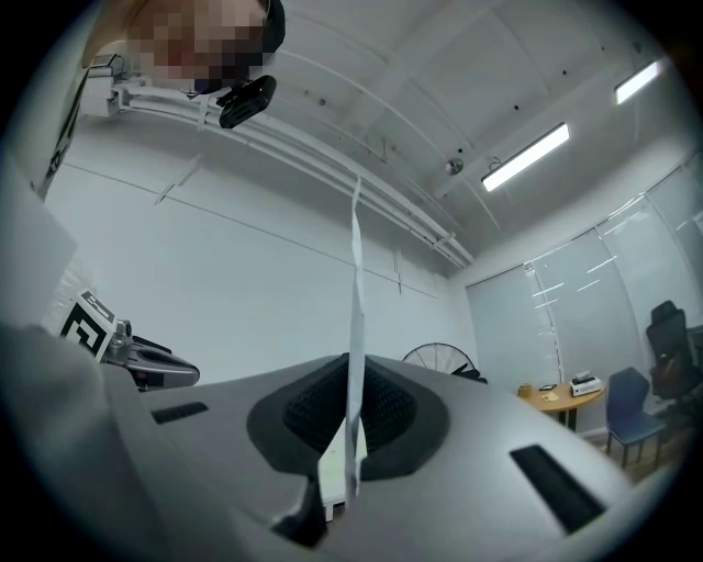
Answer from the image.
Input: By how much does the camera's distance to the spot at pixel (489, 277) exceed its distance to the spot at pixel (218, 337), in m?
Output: 1.29
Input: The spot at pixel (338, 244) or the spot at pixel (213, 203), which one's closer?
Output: spot at pixel (213, 203)
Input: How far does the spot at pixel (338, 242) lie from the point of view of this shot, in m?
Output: 1.66
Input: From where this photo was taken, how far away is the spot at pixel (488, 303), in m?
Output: 2.05
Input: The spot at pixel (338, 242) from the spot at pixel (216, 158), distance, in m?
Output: 1.57
